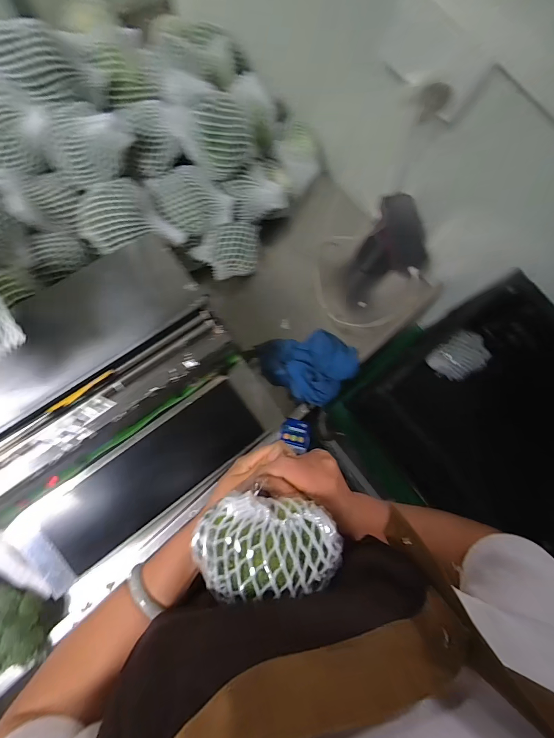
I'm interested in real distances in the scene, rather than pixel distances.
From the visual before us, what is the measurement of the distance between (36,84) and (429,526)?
83.8 centimetres

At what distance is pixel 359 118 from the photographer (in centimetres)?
72.2

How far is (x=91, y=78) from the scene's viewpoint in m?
0.569

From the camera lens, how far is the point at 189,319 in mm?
593

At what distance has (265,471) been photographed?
1.021 feet

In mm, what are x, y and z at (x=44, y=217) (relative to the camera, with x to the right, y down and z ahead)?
(-407, -265, 583)

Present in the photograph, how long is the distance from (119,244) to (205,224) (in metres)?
0.171

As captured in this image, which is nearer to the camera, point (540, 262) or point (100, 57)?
point (100, 57)

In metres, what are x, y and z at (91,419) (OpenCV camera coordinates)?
(-0.303, 0.082, 0.542)

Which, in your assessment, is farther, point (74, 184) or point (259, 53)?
point (259, 53)

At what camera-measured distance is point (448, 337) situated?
0.767 metres

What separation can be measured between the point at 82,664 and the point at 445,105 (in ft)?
2.854

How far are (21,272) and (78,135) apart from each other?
9.66 inches

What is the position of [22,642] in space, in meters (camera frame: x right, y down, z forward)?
(-0.416, 0.448, 0.540)

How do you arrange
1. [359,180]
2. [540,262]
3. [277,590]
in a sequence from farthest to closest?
[540,262] → [359,180] → [277,590]

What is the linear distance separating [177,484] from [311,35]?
1011mm

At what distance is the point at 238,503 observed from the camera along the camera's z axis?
276mm

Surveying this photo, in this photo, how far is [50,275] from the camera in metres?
0.590

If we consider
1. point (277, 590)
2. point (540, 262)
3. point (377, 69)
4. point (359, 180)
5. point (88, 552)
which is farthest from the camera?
point (540, 262)

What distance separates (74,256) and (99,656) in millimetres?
593

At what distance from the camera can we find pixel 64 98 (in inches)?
21.30

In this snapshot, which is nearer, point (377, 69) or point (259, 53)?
point (377, 69)

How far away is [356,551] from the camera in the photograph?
296 mm
